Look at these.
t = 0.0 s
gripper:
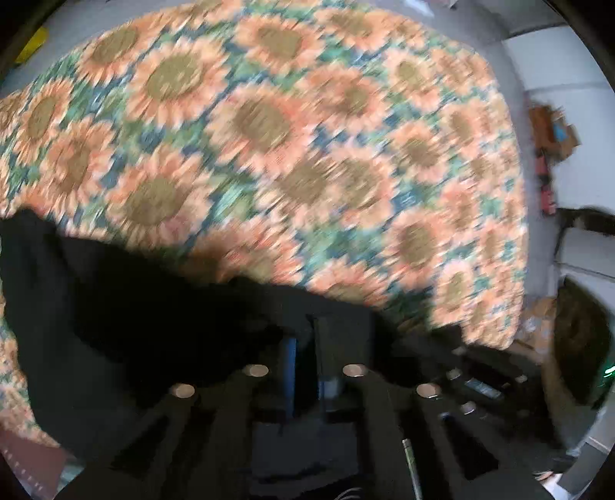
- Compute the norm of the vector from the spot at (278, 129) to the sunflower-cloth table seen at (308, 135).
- 2.4 centimeters
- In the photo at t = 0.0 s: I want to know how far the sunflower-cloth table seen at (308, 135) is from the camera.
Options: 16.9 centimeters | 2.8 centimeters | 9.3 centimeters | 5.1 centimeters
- 16.9 centimeters
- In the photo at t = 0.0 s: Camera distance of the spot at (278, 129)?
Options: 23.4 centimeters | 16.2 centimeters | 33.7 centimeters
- 16.2 centimeters
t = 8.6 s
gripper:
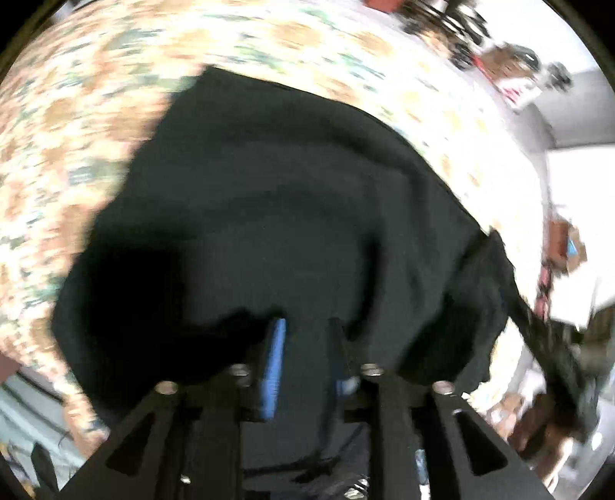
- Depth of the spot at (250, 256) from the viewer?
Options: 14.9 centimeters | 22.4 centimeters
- 14.9 centimeters
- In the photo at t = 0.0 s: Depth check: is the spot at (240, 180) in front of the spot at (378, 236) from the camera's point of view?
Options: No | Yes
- Yes
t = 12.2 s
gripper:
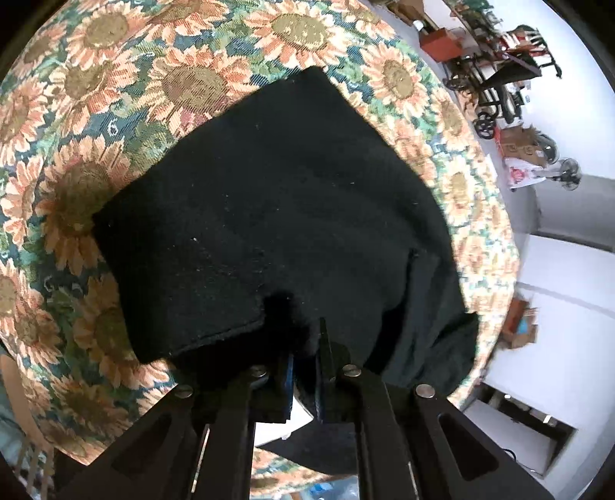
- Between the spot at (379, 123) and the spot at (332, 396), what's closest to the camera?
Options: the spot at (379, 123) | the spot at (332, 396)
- the spot at (332, 396)
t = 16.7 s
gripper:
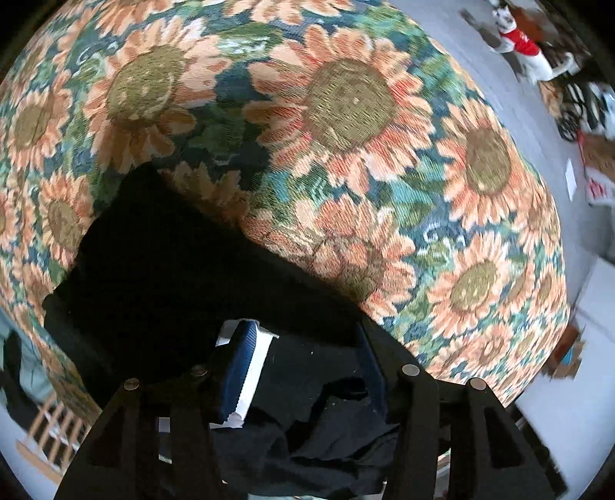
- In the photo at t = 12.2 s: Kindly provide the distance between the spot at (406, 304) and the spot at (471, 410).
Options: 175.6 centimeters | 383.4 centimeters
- 383.4 centimeters
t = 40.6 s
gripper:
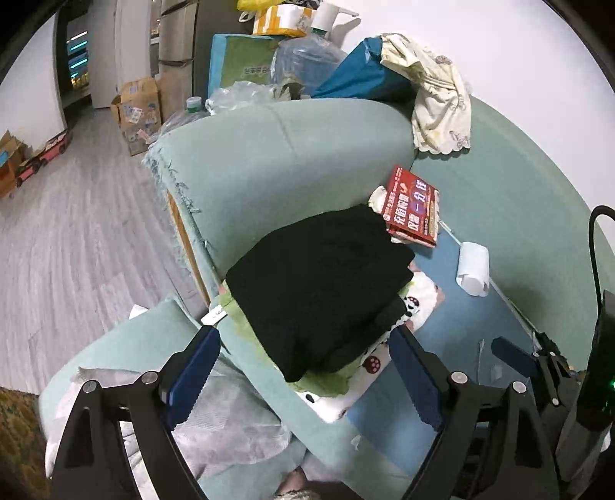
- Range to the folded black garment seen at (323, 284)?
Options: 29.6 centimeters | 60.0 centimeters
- 29.6 centimeters
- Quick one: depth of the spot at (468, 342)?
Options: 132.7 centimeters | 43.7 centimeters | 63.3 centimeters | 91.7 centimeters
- 43.7 centimeters
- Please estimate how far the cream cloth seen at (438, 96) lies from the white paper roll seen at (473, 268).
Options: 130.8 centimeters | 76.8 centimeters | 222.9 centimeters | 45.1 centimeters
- 45.1 centimeters
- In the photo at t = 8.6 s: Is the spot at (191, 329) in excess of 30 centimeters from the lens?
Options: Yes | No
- No
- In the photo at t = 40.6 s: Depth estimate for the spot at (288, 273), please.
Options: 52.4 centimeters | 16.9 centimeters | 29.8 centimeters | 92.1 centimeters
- 29.8 centimeters
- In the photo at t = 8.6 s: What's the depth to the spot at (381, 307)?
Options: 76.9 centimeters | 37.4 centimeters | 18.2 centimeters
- 18.2 centimeters
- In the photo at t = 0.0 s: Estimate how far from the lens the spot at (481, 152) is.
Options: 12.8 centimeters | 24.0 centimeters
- 24.0 centimeters
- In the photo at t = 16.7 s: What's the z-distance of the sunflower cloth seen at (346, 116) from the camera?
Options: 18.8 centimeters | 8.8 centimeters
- 8.8 centimeters
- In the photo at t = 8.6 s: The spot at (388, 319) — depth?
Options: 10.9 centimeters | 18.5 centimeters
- 18.5 centimeters
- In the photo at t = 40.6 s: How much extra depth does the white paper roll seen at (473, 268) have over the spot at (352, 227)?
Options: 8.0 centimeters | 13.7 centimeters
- 13.7 centimeters
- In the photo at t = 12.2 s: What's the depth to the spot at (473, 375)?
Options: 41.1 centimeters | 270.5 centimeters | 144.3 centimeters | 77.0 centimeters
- 41.1 centimeters
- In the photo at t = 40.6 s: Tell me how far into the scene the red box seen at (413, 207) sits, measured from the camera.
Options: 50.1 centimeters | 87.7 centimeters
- 50.1 centimeters
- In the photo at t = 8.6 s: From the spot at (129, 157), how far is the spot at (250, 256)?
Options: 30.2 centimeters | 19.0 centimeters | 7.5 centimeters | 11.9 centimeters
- 11.9 centimeters
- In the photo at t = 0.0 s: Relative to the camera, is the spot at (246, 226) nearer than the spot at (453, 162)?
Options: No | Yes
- Yes
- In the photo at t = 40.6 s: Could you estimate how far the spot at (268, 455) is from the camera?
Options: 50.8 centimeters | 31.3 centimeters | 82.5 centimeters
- 31.3 centimeters
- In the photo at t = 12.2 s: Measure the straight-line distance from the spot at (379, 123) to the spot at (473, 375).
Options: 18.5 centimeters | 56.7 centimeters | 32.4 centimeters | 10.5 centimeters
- 56.7 centimeters
